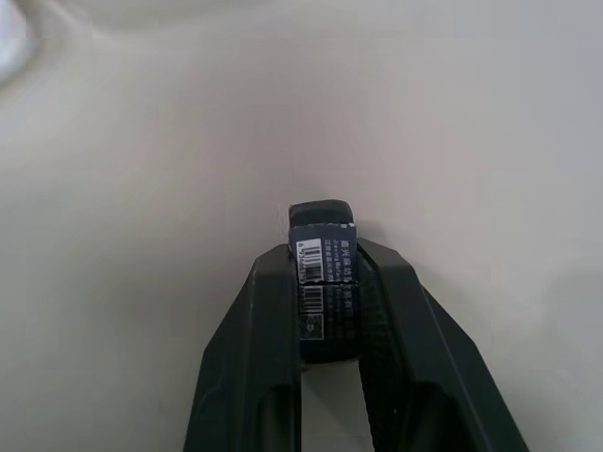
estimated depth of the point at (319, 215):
0.091 meters.
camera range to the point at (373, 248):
0.088 meters.
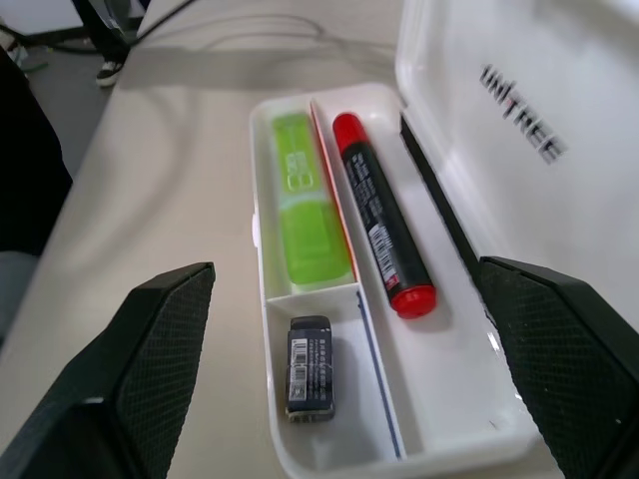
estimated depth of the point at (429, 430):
0.119 meters.
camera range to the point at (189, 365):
0.082 meters.
